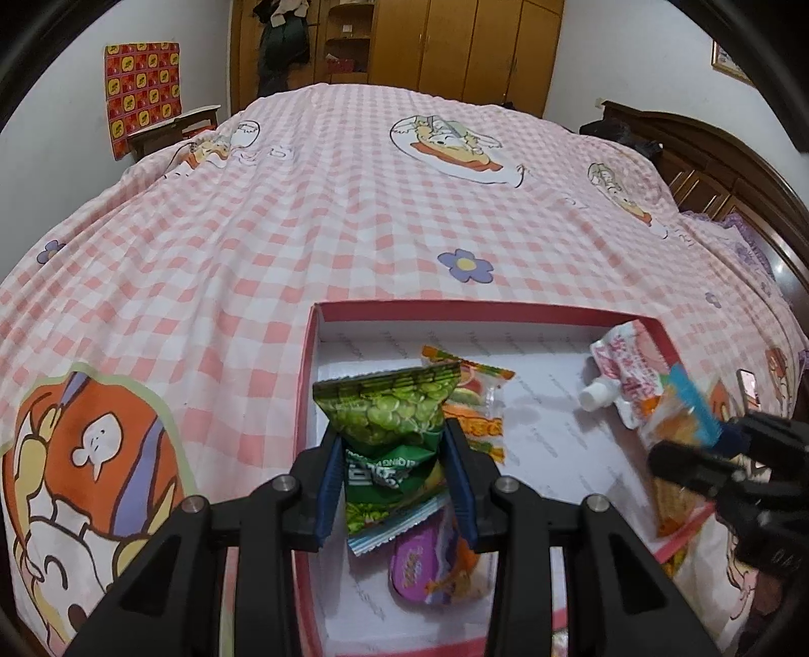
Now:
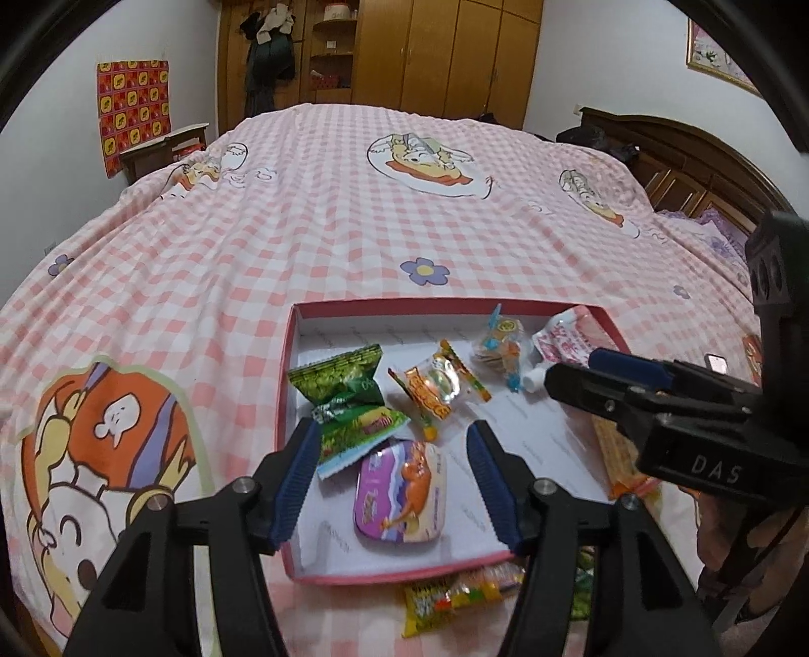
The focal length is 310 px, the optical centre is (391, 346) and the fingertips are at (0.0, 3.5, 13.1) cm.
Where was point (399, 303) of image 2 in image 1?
[445, 307]
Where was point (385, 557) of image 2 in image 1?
[427, 622]
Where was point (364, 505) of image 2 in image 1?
[405, 565]
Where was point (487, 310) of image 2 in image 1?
[547, 318]
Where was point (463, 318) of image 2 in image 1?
[520, 327]
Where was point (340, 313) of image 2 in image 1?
[373, 316]
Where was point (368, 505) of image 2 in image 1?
[410, 565]
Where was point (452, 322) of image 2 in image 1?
[504, 330]
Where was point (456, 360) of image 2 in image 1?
[509, 375]
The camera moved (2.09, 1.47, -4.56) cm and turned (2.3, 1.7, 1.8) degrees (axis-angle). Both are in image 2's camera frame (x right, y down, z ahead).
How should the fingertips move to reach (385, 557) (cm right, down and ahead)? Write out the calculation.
Match in image 1: (427, 622)
Lens distortion: too large to triangulate
Estimated depth ~ 14.0 cm
Right of the camera ~ -0.4 cm
Down from the camera ~ 11.4 cm
From the fingertips = (right, down, depth) - fingertips = (-0.4, 11.4, 14.0) - (0.0, 3.5, 13.1) = (-0.4, 7.9, 0.9) cm
Would closing now pinch that exact spot? no
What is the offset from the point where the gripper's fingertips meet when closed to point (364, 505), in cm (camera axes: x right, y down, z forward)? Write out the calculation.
Match in image 1: (405, 565)
Lens distortion: too large to triangulate
Estimated depth ~ 14.4 cm
Right of the camera ~ -1.4 cm
Down from the camera ~ 8.2 cm
From the fingertips = (right, down, depth) - fingertips = (-1.4, 8.2, 14.4) - (0.0, 3.5, 13.1) = (-1.4, 4.7, 1.3) cm
Would closing now pinch that exact spot? no
